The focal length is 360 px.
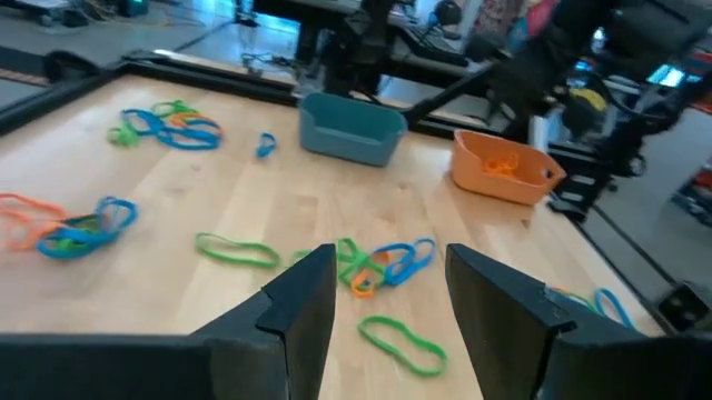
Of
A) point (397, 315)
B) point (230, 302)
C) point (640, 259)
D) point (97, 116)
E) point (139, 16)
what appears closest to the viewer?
point (230, 302)

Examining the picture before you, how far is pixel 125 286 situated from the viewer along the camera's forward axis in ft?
0.889

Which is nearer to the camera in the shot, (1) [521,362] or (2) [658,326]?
(1) [521,362]

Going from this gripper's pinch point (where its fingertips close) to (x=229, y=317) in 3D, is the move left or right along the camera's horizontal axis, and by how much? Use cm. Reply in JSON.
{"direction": "left", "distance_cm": 3.3}

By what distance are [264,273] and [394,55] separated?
82.4 centimetres

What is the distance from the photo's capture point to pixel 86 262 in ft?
0.918

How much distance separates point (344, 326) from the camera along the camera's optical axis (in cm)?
28.7

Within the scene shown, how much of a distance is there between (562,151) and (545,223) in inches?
12.14

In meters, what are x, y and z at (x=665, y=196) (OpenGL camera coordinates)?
(2.699, 0.066, -3.136)

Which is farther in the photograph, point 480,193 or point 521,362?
point 480,193

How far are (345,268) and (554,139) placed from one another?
0.641 meters

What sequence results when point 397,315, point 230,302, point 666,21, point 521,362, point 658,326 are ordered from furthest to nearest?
point 658,326
point 666,21
point 397,315
point 230,302
point 521,362

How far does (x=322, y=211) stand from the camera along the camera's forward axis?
408 mm

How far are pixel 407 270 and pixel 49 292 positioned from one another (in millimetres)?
286

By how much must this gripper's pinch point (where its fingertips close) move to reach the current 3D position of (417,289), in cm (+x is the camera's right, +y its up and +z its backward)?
(4.5, -6.2, -23.0)

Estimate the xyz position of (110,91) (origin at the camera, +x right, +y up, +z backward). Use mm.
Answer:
(-374, 169, -538)

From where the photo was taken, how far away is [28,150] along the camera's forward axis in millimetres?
378

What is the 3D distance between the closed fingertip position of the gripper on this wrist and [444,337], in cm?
22.1

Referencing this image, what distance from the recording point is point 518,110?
0.463 meters

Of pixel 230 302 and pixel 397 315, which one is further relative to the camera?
pixel 397 315

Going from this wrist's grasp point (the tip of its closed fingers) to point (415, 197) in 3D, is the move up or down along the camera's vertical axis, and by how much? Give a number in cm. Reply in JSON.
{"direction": "up", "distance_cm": 2.8}

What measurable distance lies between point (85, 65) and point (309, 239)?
1.529ft

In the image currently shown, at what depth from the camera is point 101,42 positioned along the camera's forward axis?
3118 millimetres

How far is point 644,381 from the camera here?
0.042 meters

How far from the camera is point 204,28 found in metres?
4.275

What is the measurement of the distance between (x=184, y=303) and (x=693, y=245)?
130.92 inches

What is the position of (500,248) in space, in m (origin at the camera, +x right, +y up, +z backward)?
(0.168, -0.053, -0.429)
